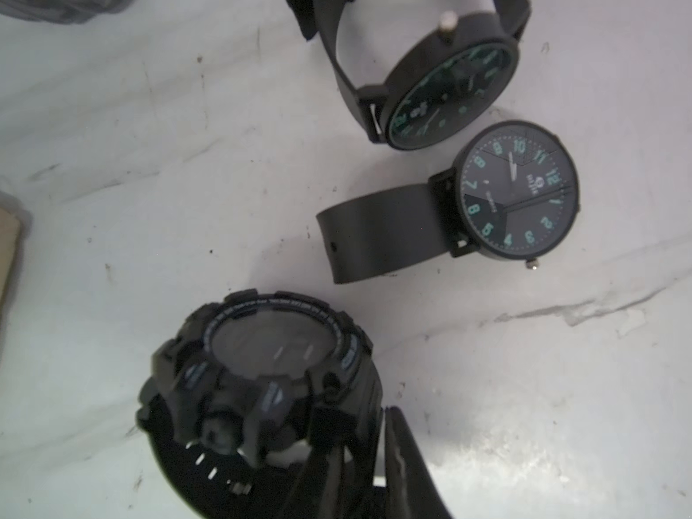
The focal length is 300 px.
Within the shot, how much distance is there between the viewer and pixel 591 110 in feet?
0.31

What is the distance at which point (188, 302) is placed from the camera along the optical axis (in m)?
0.12

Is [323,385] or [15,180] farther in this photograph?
[15,180]

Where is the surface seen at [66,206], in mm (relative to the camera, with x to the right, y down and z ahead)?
(-116, -21, 134)

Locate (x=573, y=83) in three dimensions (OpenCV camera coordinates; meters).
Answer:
(0.077, -0.056, 0.095)

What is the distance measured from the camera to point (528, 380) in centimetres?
10.1

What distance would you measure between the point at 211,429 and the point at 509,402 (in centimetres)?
9.5

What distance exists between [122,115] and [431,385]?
15.7 centimetres

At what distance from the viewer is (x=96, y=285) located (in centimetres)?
13.3

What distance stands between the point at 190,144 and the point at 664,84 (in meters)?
0.17

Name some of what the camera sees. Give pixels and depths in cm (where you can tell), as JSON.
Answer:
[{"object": "chunky watch", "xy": [267, 362]}, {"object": "face-up dial watch", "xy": [518, 195], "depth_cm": 8.8}]

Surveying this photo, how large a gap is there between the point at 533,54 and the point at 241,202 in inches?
4.57

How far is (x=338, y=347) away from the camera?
8.7 cm

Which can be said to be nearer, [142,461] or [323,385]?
[323,385]

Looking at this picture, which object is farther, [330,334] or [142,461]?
[142,461]

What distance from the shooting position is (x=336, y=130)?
11.1 centimetres

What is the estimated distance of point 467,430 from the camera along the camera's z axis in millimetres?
106

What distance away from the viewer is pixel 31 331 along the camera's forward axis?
0.457ft
